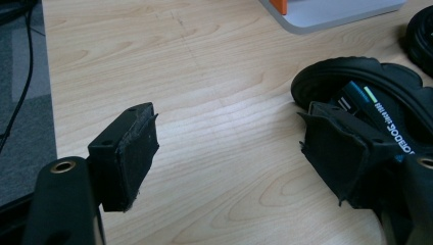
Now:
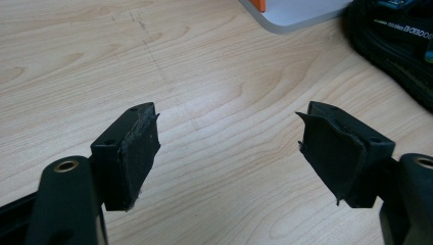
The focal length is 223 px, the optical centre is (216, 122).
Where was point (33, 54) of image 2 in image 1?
[94, 41]
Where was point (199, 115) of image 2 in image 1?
[226, 95]
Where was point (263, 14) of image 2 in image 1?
[285, 17]
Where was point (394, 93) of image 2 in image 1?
hidden
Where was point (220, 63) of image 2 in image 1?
[244, 56]
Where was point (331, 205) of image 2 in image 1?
hidden
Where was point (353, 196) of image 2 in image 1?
on the gripper
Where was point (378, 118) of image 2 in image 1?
hidden
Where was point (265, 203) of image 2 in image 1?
[278, 168]
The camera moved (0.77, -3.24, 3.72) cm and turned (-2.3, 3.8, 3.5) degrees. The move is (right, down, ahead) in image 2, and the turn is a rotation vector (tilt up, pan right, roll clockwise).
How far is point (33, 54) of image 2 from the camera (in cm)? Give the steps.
Same point in image 1: (94, 41)
Lens distortion: small
With the camera's turn undone = (94, 41) rotated by (2.3, -3.8, -3.5) degrees = (67, 36)
Parallax in x = 67 - 33 = 34 px
Pixels from centre = 67 - 216 = -149 px
Depth = (focal length · move right - pixels from centre · move ahead) / parallax = (223 · 0.77 - (-149) · 3.72) / 34 = (171.71 - (-554.28)) / 34 = 725.99 / 34 = 21.4 cm
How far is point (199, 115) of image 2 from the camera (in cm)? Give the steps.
Same point in image 1: (226, 95)
Lens distortion: small
With the camera's turn undone = (226, 95) rotated by (2.3, -3.8, -3.5) degrees = (209, 86)
Parallax in y = 86 - 115 = -29 px
Pixels from centre = 86 - 122 = -36 px
Depth = (focal length · move down - pixels from centre · move ahead) / parallax = (223 · (-3.24) - (-36) · 3.72) / (-29) = (-722.52 - (-133.92)) / (-29) = -588.6 / (-29) = 20.3 cm
